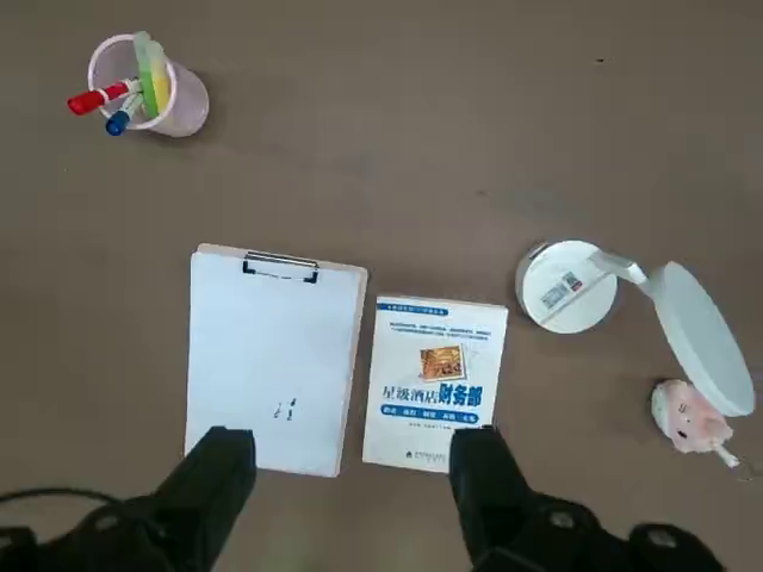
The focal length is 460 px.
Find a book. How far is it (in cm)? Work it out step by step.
Position in the image: (438, 348)
Edges: (369, 378), (495, 391)
Size in the image = sqrt((495 - 369)^2 + (391 - 378)^2) = 127 px
Actual size: about 17.0 cm
Distance from the camera = focal length * actual size / size in the image = 460 * 17.0 / 127 = 61.6 cm
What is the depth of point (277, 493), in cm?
67.4
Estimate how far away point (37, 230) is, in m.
0.60
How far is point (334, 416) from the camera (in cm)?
64.2
